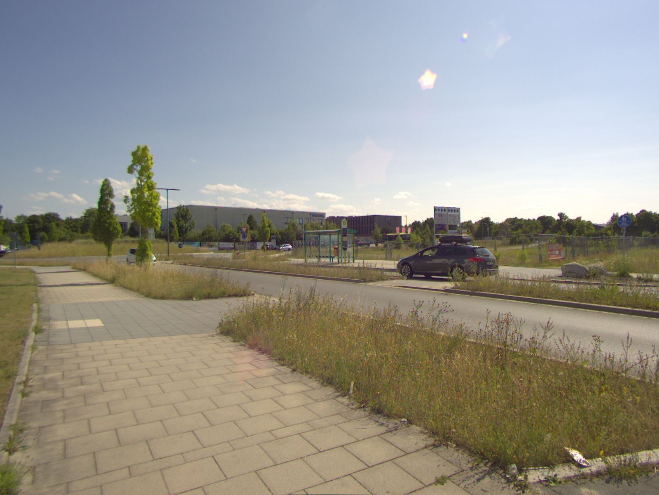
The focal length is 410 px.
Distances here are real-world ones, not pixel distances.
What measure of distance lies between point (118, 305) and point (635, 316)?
1148 cm

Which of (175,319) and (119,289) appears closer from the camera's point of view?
(175,319)

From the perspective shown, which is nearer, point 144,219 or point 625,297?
point 625,297

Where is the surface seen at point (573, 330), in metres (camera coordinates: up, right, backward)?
(-1.40, 4.29, -7.12)

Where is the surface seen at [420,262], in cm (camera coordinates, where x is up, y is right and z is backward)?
(-64, 397, -1773)

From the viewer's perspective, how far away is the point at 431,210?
21.9 meters

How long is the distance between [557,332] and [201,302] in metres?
8.45

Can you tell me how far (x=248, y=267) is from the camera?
78.8 ft

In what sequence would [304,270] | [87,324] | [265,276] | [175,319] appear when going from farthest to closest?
[304,270] → [265,276] → [175,319] → [87,324]

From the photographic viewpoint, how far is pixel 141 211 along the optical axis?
742 inches

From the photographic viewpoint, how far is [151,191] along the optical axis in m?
18.8

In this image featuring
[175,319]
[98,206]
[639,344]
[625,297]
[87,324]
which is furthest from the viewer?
[98,206]

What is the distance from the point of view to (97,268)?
22231 millimetres

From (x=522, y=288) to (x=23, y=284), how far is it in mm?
16626

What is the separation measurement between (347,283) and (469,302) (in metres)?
5.63

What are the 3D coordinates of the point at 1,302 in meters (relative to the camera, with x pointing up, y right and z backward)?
(-1.30, -8.13, -10.04)

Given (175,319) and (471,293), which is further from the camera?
(471,293)

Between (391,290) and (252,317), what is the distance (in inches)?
249

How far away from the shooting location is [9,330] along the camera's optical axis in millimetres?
6718

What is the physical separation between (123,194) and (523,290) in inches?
674

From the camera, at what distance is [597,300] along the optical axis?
928cm

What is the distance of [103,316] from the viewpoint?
858cm

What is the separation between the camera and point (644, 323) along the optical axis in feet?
24.1
